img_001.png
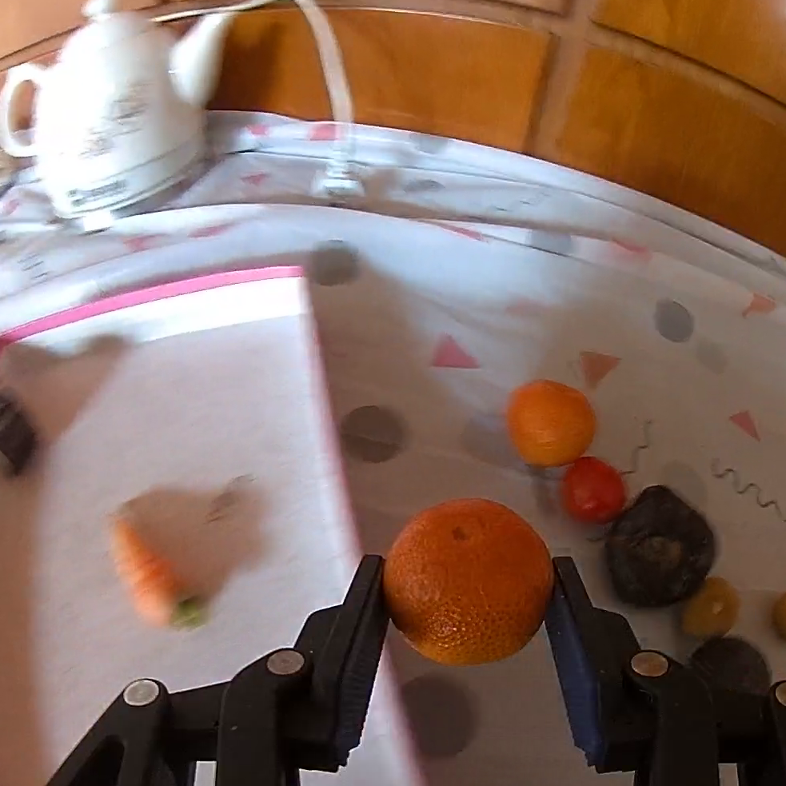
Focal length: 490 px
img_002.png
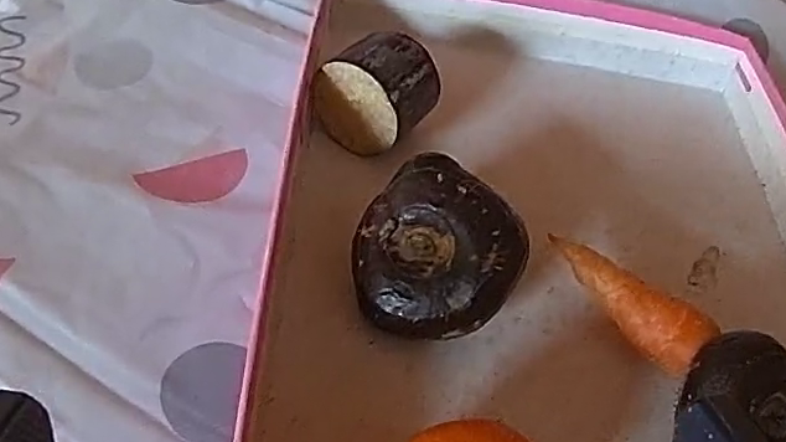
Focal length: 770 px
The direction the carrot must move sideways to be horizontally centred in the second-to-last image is right.
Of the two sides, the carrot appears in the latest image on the right.
